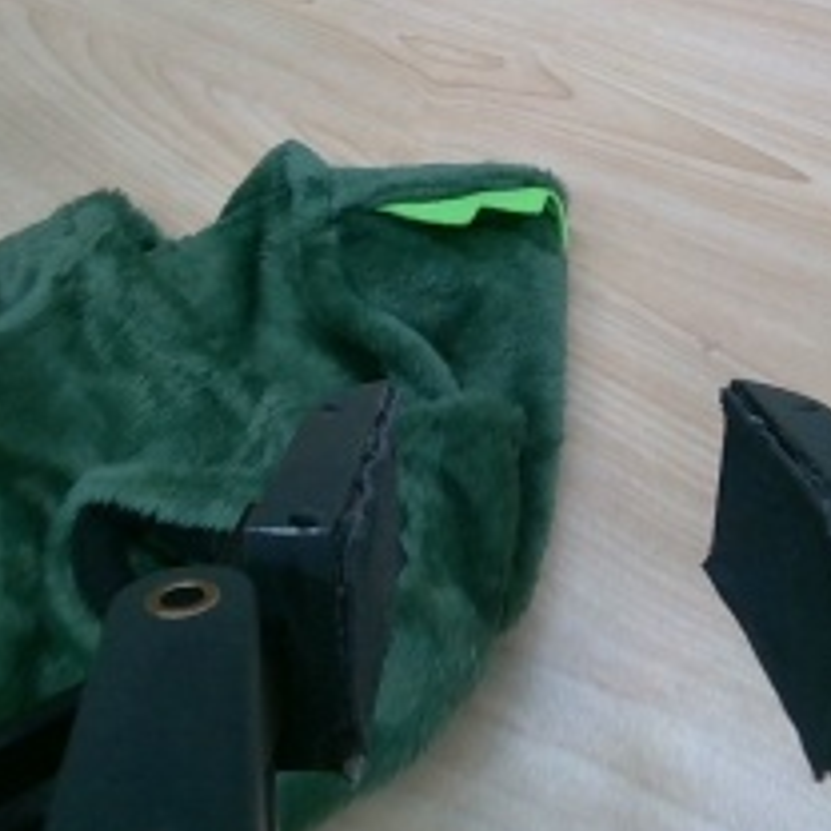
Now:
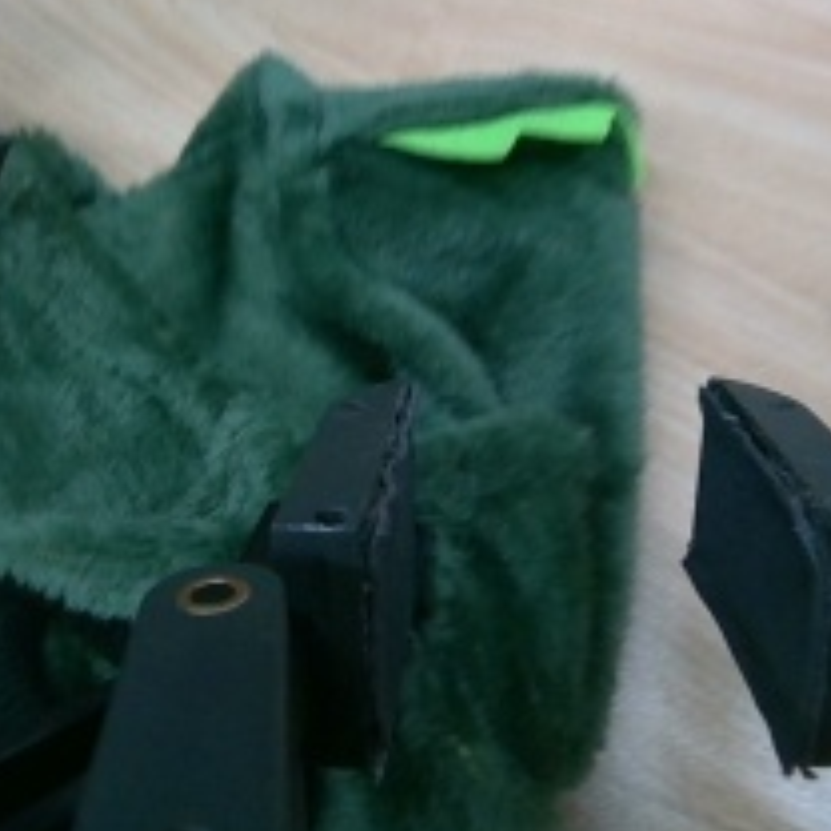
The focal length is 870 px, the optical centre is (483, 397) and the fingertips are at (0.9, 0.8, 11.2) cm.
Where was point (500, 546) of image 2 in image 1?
[459, 476]
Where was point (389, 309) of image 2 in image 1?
[383, 328]
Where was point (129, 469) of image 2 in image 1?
[189, 438]
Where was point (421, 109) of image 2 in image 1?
[408, 187]
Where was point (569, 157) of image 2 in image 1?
[515, 225]
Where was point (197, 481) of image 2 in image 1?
[241, 445]
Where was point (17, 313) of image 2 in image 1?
[102, 325]
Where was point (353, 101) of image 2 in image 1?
[356, 179]
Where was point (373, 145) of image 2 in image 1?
[372, 212]
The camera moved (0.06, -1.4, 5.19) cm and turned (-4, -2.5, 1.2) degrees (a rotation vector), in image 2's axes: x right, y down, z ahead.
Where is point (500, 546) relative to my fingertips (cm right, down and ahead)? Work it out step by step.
Same point in image 1: (459, 476)
Lens distortion: small
With the camera's turn undone = (459, 476) rotated by (4, 2.5, -1.2) degrees = (498, 415)
Disparity in y = 415 − 546 = -131 px
Pixels from centre = 415 − 397 = 18 px
Depth = (focal length × move down − pixels from centre × move ahead) / disparity = (870 × (-1.4) − 18 × 5.19) / (-131) = (-1218 − 93.42) / (-131) = -1311.42 / (-131) = 10.0 cm
Right of the camera = (x − centre x) × depth / focal length = (500 − 483) × 10.0 / 870 = 0.2 cm
Down from the camera = (y − centre y) × depth / focal length = (546 − 397) × 10.0 / 870 = 1.7 cm
From the fingertips = (right, down, depth) − fingertips = (0.2, 1.7, 10.0) − (0.9, 0.8, 11.2) = (-0.7, 0.9, -1.2) cm
Would the fingertips close on that exact spot? yes
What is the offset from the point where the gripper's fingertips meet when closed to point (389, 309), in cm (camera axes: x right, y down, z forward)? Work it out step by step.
Same point in image 1: (383, 328)
Lens distortion: small
With the camera's turn undone = (383, 328) rotated by (4, 2.5, -1.2) degrees = (419, 269)
Disparity in y = 269 − 309 = -40 px
Pixels from centre = 269 − 397 = -128 px
Depth = (focal length × move down − pixels from centre × move ahead) / disparity = (870 × (-1.4) − (-128) × 5.19) / (-40) = (-1218 − (-664.32)) / (-40) = -553.68 / (-40) = 13.8 cm
Right of the camera = (x − centre x) × depth / focal length = (389 − 483) × 13.8 / 870 = -1.5 cm
Down from the camera = (y − centre y) × depth / focal length = (309 − 397) × 13.8 / 870 = -1.4 cm
From the fingertips = (right, down, depth) − fingertips = (-1.5, -1.4, 13.8) − (0.9, 0.8, 11.2) = (-2.4, -2.2, 2.6) cm
Would the fingertips close on that exact spot? no
